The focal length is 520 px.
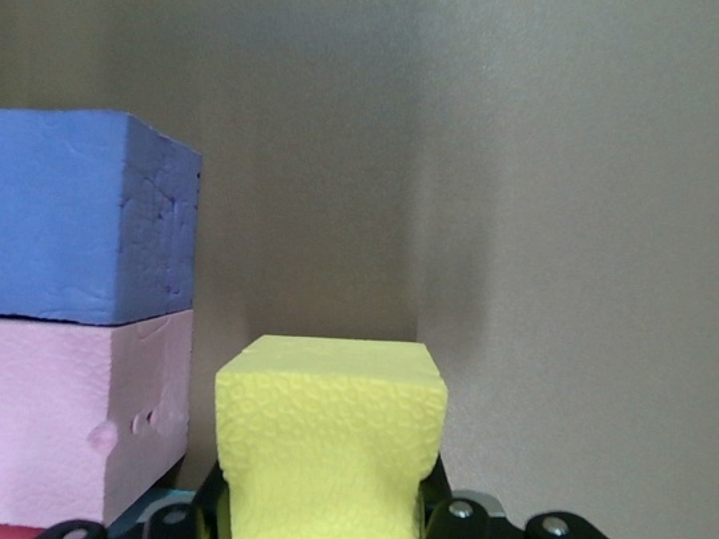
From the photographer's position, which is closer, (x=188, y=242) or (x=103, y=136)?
(x=103, y=136)

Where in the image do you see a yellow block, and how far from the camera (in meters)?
[329,459], 0.131 meters

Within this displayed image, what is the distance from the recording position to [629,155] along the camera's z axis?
197 millimetres

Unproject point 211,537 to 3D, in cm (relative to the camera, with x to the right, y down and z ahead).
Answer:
(-3.4, 6.2, 11.8)

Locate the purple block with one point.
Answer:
(56, 213)

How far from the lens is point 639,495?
0.661 ft

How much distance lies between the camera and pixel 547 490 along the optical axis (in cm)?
20.3

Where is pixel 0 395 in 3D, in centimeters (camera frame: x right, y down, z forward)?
(-10.2, 3.6, 14.6)

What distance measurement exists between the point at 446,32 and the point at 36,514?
0.21 metres

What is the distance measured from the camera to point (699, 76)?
19.5 centimetres

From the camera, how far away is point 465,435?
0.669ft

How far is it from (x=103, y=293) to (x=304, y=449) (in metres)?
0.07

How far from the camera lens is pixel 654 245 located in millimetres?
198

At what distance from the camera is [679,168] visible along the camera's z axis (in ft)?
0.65

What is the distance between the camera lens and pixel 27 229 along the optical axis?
0.15m

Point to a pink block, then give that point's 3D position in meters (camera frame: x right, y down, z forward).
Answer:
(56, 413), at (-0.086, 0.041, 0.146)

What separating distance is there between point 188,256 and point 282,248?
36mm

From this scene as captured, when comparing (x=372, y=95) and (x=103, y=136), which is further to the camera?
(x=372, y=95)

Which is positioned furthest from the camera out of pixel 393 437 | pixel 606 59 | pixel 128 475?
pixel 606 59

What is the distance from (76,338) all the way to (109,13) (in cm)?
13.8
